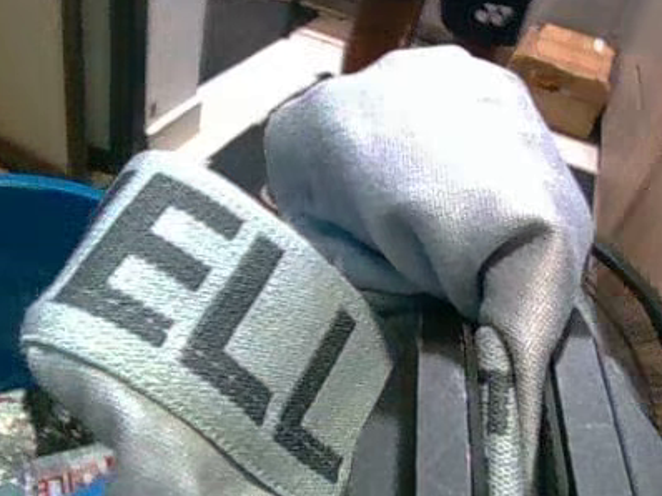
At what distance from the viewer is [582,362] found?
0.257 ft

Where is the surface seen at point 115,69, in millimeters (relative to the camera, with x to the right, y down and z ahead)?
(-395, -332, 1275)

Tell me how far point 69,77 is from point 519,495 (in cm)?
125.5

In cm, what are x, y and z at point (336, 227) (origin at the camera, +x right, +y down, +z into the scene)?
(0.1, -0.3, 10.5)

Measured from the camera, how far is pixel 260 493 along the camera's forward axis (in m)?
0.09

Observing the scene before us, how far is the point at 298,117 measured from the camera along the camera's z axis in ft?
0.35

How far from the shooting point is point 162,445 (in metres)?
0.08

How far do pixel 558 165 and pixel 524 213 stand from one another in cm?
1.7

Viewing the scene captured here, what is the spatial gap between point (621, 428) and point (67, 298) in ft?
0.22

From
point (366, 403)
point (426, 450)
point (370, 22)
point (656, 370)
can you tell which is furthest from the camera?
point (370, 22)

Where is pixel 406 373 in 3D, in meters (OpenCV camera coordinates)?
(0.010, 0.016, 0.085)

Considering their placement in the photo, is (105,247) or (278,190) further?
(278,190)

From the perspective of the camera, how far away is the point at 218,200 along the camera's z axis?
95mm

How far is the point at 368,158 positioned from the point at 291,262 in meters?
0.02

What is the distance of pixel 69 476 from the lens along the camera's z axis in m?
0.56

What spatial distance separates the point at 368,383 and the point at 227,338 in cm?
2.1

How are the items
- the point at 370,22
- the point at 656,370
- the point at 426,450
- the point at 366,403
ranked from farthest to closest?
the point at 370,22
the point at 656,370
the point at 366,403
the point at 426,450

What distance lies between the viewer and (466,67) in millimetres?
105

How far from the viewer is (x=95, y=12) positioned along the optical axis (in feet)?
3.93

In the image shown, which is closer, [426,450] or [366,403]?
[426,450]

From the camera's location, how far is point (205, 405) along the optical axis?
84 mm
